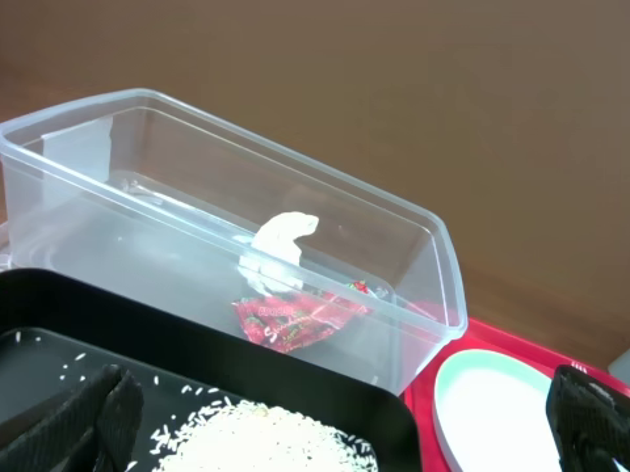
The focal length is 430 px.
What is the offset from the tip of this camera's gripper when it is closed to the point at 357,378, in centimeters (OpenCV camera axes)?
(2.4, 6.4, 19.7)

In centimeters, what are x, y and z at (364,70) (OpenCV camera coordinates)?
(6.3, -21.0, 53.6)

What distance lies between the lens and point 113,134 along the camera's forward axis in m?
0.38

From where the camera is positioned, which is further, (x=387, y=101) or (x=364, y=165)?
(x=364, y=165)

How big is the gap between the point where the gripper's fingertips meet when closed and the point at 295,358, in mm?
188

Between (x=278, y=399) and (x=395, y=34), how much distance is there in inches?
17.24

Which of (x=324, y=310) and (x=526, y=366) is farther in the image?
(x=526, y=366)

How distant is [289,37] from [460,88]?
22.4cm

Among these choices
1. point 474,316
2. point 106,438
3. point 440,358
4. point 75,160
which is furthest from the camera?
point 474,316

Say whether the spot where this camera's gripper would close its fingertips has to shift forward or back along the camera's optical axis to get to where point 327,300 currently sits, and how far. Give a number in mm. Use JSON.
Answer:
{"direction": "forward", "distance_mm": 167}

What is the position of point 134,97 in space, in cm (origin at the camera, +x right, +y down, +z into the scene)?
(-15.8, -12.2, 38.6)

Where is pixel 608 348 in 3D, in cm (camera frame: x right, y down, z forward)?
(39.9, 15.3, 54.6)

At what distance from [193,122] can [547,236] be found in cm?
50.7

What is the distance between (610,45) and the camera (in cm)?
48.0

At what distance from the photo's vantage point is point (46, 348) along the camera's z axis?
10.61 inches

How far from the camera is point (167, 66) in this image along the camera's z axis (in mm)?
572

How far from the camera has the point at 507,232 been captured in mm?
607

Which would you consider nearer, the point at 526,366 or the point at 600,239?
the point at 526,366

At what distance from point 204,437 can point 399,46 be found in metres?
0.47

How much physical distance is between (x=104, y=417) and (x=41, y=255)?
0.833ft

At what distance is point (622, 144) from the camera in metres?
0.53

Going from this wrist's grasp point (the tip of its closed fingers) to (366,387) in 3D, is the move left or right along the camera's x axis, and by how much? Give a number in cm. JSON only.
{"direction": "right", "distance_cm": 2.9}

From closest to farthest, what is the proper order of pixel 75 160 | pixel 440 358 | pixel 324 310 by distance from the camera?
pixel 324 310, pixel 75 160, pixel 440 358

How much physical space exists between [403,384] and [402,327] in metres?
0.06

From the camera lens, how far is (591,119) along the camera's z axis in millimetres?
520

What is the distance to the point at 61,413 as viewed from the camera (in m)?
0.07

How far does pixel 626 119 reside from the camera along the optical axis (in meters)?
0.51
